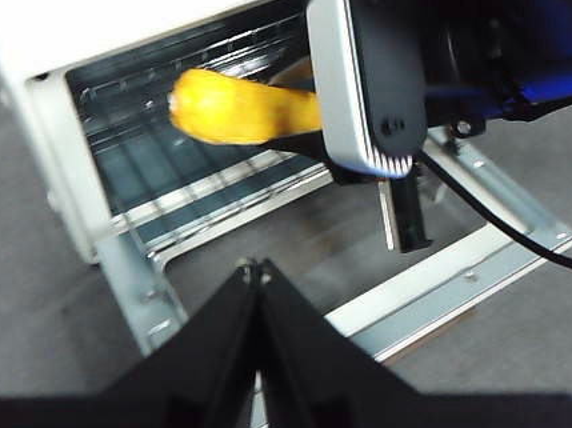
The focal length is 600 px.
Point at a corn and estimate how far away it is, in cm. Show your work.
Pixel: (240, 110)
Opposite edges: (238, 144), (251, 80)
Size in pixels = sqrt((251 - 238)**2 + (144 - 80)**2) = 65 px
True size ~ 3.1 cm
Depth = focal length * true size / size in pixels = 600 * 3.1 / 65 = 28.6 cm
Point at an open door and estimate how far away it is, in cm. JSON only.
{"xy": [474, 263], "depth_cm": 40.2}
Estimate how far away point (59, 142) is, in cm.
32.6
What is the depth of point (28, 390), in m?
0.391
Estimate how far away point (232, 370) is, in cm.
9.0
